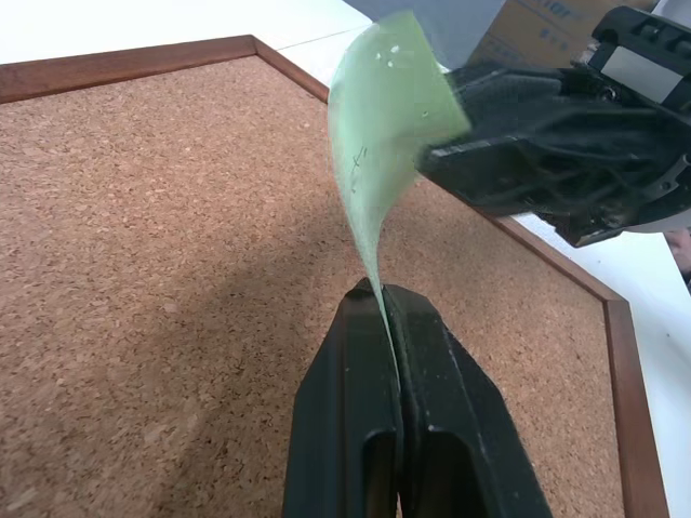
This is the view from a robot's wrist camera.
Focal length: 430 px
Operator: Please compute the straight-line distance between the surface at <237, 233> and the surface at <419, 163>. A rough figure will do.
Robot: approximately 84 mm
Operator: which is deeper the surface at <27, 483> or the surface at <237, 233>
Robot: the surface at <237, 233>
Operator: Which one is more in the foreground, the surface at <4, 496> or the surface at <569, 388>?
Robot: the surface at <4, 496>
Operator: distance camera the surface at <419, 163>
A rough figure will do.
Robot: approximately 91 mm
